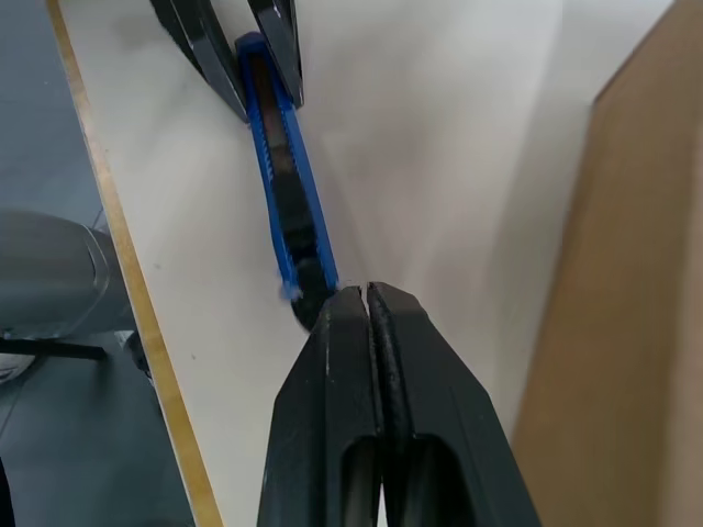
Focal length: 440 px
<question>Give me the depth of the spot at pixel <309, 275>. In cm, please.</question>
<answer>Looks like 13.0cm.</answer>
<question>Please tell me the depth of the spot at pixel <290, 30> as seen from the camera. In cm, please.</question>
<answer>The camera is 14.4cm from the spot at pixel <290, 30>.</answer>
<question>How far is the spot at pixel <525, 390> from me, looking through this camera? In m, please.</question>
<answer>0.134m or so.</answer>
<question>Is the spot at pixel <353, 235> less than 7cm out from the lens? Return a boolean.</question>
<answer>False</answer>
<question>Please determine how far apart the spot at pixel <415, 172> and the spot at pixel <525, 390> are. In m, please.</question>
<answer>Estimated: 0.082m.</answer>
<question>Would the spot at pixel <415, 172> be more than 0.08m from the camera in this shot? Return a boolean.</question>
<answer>True</answer>
